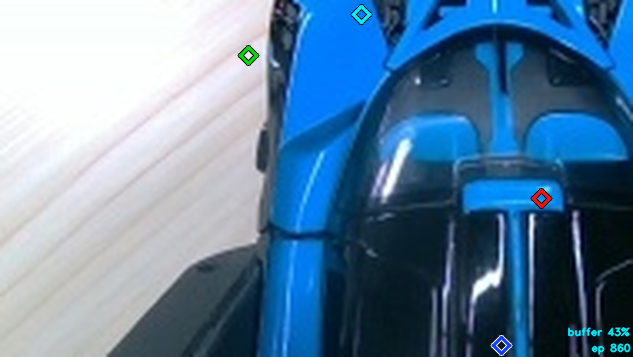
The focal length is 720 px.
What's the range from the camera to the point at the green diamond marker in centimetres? 23
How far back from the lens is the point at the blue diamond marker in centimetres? 7
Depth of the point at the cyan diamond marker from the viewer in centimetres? 10
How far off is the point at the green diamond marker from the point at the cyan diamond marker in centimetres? 14
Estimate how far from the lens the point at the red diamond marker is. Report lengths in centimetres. 8
